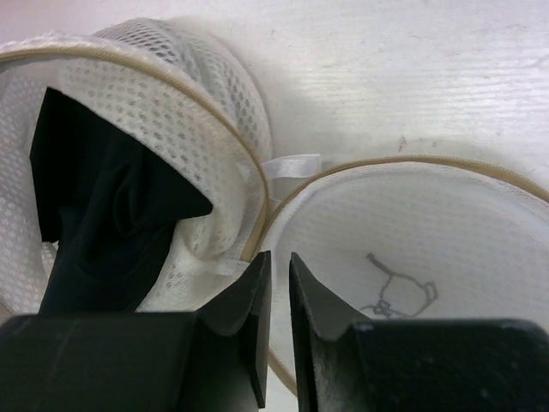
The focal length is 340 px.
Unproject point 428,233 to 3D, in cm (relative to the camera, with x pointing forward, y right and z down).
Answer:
(15.9, 6.9, 1.0)

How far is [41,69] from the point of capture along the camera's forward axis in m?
0.123

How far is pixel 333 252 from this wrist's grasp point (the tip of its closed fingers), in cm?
4.1

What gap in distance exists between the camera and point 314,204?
0.166 m

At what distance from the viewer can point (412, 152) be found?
161mm

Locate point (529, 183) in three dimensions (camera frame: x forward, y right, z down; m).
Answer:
(0.140, 0.104, -0.012)

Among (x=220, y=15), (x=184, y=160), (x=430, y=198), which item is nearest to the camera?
(x=184, y=160)

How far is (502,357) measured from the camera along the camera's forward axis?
0.103 ft

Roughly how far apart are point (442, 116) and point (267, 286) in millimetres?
109

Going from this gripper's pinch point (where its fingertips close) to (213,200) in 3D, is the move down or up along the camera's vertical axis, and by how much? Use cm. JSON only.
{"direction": "up", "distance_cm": 2.2}

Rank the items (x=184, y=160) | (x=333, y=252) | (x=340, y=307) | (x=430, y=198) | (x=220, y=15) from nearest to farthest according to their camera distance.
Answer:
1. (x=340, y=307)
2. (x=184, y=160)
3. (x=430, y=198)
4. (x=333, y=252)
5. (x=220, y=15)

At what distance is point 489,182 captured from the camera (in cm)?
13.9

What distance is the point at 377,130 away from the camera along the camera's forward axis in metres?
0.167

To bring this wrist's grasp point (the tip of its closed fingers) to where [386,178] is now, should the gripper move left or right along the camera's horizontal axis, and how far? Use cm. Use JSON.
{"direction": "right", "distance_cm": 4.9}

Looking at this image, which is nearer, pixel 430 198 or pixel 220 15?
pixel 430 198

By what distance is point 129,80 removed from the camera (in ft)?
0.405

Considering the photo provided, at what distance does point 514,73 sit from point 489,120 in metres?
0.020

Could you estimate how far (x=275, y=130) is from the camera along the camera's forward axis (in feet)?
0.638

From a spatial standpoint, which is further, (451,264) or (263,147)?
(263,147)

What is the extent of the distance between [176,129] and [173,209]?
0.102 ft

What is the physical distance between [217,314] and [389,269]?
0.374ft

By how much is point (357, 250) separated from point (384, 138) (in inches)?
2.27

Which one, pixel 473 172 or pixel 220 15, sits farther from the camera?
pixel 220 15

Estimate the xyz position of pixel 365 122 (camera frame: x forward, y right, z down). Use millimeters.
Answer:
(169, 42, -45)

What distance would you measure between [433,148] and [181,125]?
0.113m

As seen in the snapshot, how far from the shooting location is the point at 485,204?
144 mm

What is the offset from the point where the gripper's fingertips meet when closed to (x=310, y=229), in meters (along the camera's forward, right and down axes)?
(0.024, 0.016, -0.009)
